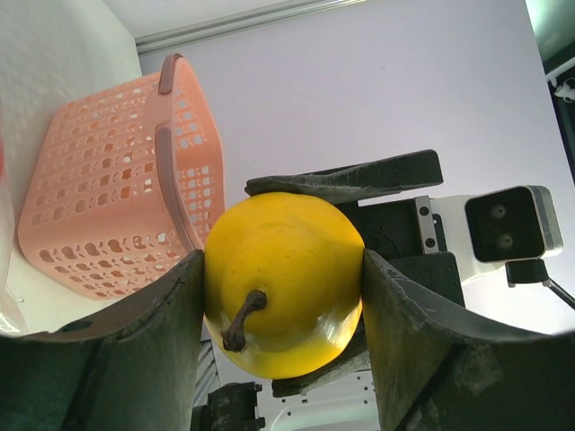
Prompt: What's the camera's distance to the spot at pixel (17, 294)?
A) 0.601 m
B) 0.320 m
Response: B) 0.320 m

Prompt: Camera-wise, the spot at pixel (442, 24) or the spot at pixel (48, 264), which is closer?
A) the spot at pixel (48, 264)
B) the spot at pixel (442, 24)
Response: A) the spot at pixel (48, 264)

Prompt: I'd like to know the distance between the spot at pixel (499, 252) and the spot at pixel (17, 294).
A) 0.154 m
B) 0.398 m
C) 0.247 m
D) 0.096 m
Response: B) 0.398 m

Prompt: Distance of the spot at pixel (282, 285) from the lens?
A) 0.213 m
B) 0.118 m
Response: B) 0.118 m

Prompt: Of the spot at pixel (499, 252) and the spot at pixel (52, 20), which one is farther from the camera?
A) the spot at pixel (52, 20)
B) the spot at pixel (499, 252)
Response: A) the spot at pixel (52, 20)

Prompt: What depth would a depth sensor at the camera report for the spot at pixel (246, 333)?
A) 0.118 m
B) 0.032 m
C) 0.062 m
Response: A) 0.118 m

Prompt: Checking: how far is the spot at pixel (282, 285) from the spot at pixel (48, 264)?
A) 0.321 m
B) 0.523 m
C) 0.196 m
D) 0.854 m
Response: A) 0.321 m

